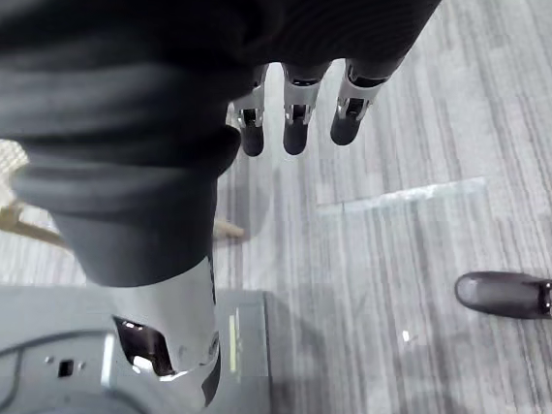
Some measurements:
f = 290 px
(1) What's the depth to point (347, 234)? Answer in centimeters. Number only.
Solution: 64.0
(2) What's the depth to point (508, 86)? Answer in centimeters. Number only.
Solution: 56.8
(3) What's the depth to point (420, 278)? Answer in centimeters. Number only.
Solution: 55.6
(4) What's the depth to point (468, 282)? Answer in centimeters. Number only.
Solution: 51.0
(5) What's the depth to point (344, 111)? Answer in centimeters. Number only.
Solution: 14.6
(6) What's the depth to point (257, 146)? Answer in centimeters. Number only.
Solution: 16.5
